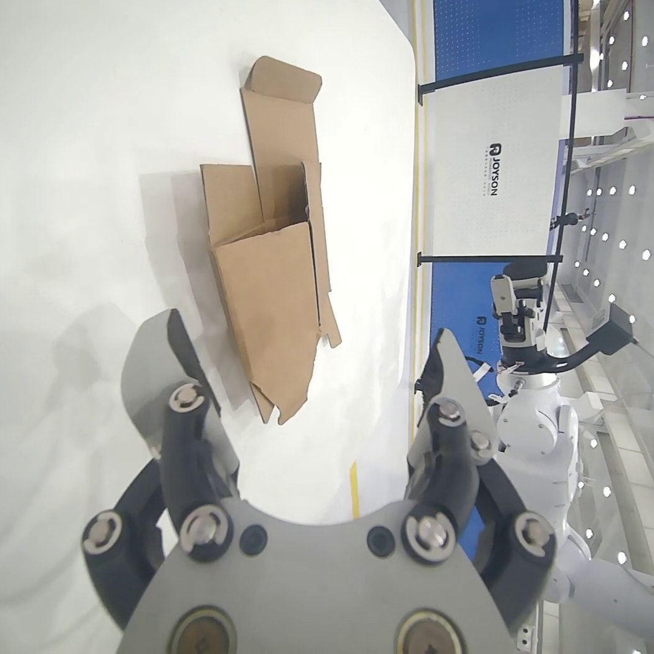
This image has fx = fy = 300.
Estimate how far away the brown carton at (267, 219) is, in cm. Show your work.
True span: about 23.2 cm
Edge pixels: (256, 61), (283, 422)
Span in pixels = sqrt((283 - 256)^2 + (422 - 61)^2) = 362 px
Distance from the camera = focal length * true span / span in pixels = 300 * 23.2 / 362 = 19.2 cm
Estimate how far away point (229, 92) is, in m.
0.171
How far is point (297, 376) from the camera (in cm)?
22.0
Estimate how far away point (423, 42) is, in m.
2.249
